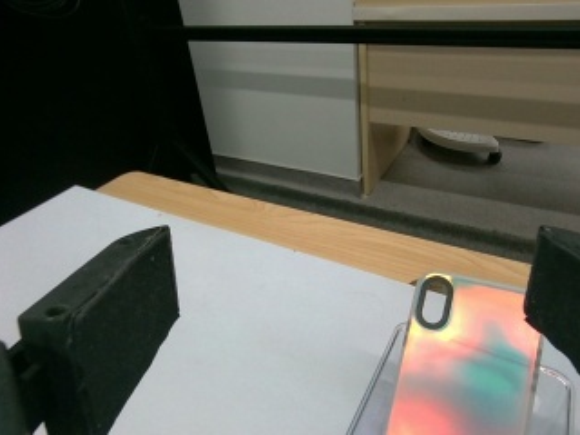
**Does point (524,222) fall at a range of less than 3 feet from the camera? Return JSON.**
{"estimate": false}

**how much deeper in the frame is point (200,109) than point (510,345)
Use feet. Return JSON.**
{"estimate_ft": 4.3}

**Measure point (200,109) to point (510,345), straight line. Use feet. Return JSON.**
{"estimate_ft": 4.9}

